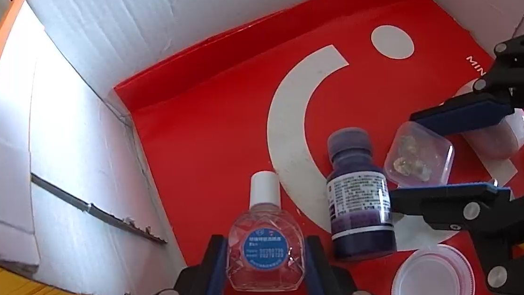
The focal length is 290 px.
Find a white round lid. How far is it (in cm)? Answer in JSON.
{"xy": [433, 284], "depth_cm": 12.3}
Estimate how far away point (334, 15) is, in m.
0.19
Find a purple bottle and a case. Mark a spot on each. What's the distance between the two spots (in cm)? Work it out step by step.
Purple bottle: at (358, 207), depth ≈ 12.1 cm
Case: at (421, 158), depth ≈ 14.1 cm
Gap in the image plane ≈ 5.0 cm
Depth gap = 14.1 − 12.1 = 2.0 cm
Distance = √(gap in the image plane² + depth gap²) = √(5.0² + 2.0²) = 5.4 cm
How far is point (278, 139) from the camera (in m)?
0.17
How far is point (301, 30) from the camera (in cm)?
19.2
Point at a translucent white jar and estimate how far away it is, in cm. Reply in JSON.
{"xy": [499, 132], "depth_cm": 12.6}
